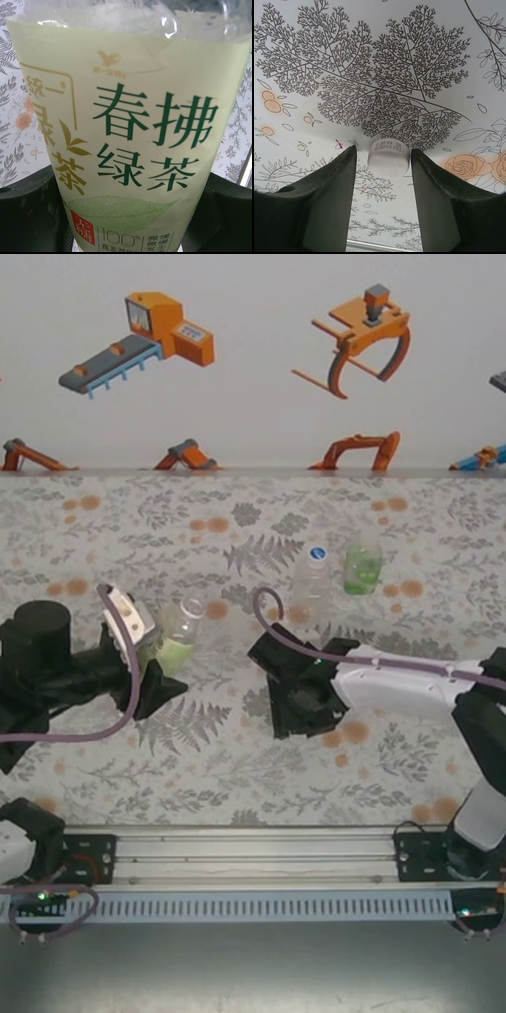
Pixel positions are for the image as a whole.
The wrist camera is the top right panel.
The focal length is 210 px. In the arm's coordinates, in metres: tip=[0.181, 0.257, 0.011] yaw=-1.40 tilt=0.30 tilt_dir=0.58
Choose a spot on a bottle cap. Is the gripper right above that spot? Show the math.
Bottle cap: at (388, 155)
Where the gripper would land: (383, 151)
Gap right in the image ≈ 0.005 m
Gap up in the image ≈ 0.005 m
Image right, in the arm's axes = (cos(yaw), sin(yaw)) = (cos(-1.40), sin(-1.40)) = (0.170, -0.985)
Image up, in the arm's axes = (-sin(yaw), cos(yaw)) = (0.985, 0.170)
Move = gap right × image right + gap up × image up = 0.005 × (0.170, -0.985) + 0.005 × (0.985, 0.170) = (0.006, -0.004) m
New position = tip + move = (0.181, 0.257) + (0.006, -0.004) = (0.187, 0.253) m
Distance to move = √(0.006² + (-0.004)²) = 0.007 m
Lined up (within 0.02 m)? 0.007 < 0.02, so yes
